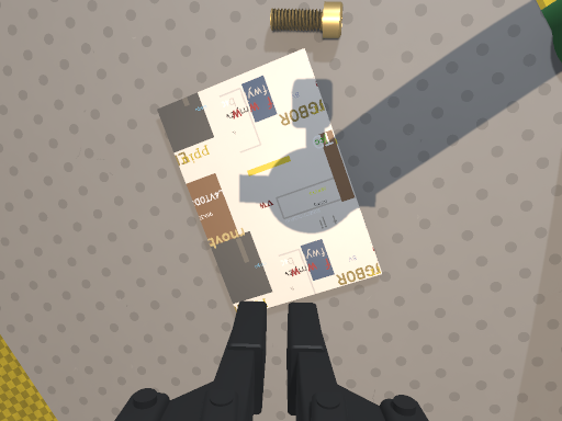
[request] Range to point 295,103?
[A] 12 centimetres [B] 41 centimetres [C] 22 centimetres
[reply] [B] 41 centimetres
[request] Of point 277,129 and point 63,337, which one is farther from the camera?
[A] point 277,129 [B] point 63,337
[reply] [B] point 63,337
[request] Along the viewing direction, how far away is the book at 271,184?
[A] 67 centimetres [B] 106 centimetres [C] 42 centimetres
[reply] [C] 42 centimetres
